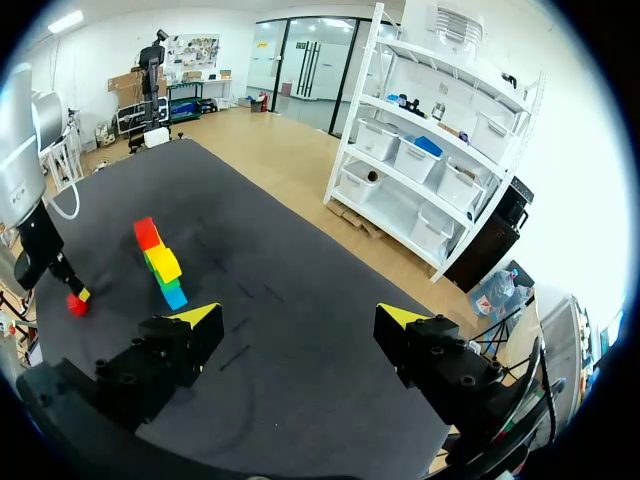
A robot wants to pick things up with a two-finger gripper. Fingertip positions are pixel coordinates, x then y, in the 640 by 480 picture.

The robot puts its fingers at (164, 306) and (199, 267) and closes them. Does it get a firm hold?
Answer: No

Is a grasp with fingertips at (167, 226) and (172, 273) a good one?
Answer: No

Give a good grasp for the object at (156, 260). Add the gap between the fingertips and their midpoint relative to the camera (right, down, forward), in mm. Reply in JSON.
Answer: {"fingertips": [[135, 259], [172, 238]], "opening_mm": 66, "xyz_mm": [-214, 22, 239]}

